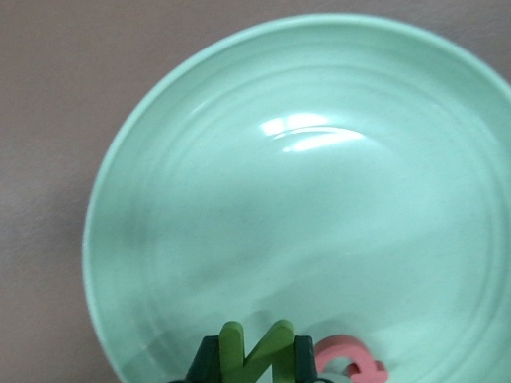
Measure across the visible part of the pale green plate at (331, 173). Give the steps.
Real size ≈ 13.8 cm
Edge pixels: (318, 340), (353, 16)
Apparent size = √((353 - 318)² + (340 - 16)²) = 326 px
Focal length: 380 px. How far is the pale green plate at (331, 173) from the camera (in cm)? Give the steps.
Distance = focal length × real size / apparent size = 380 × 13.8 / 326 = 16.1 cm
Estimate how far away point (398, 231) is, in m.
0.172
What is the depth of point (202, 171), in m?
0.167
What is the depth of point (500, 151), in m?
0.156
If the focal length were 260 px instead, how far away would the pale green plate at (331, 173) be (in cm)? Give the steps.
Distance = focal length × real size / apparent size = 260 × 13.8 / 326 = 11.0 cm
